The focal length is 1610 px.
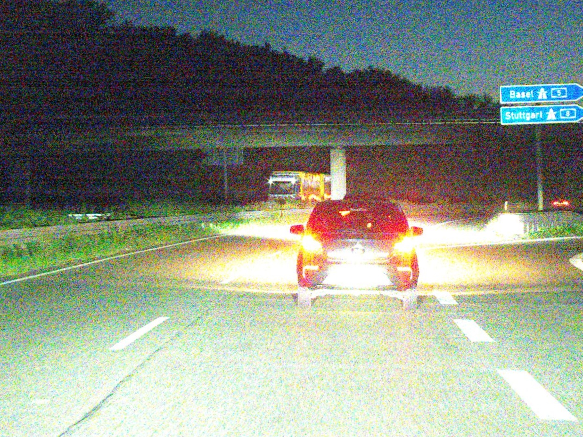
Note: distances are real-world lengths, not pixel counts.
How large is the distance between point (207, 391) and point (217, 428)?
2099 millimetres

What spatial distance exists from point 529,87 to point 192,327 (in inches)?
2008

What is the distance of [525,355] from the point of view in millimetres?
15649

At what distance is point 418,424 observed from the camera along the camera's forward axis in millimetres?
10885

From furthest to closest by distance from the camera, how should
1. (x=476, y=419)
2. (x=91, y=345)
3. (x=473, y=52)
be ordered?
1. (x=473, y=52)
2. (x=91, y=345)
3. (x=476, y=419)

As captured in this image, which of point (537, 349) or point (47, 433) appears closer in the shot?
point (47, 433)

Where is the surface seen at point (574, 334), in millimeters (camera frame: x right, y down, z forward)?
(3208, 1304, 18255)

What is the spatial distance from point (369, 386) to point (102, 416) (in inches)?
112

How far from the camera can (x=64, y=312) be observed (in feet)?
66.7

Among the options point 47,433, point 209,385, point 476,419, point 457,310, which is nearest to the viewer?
point 47,433

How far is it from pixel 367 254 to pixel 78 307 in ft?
13.2

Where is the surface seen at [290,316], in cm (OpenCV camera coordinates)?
(-1, 121, 2023)

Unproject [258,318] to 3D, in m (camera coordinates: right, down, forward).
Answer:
(-0.41, 1.22, 19.88)

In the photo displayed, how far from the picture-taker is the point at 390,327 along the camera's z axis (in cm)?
1874

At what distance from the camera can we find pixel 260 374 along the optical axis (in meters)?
13.7

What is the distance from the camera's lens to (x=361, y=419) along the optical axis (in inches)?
436

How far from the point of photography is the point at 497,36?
67543 mm

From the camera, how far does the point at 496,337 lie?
1756cm

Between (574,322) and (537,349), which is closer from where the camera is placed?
(537,349)

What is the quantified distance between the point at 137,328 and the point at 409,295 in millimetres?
3883

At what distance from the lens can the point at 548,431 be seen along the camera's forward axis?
10604 mm

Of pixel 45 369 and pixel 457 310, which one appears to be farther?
pixel 457 310

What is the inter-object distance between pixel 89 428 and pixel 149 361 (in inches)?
159
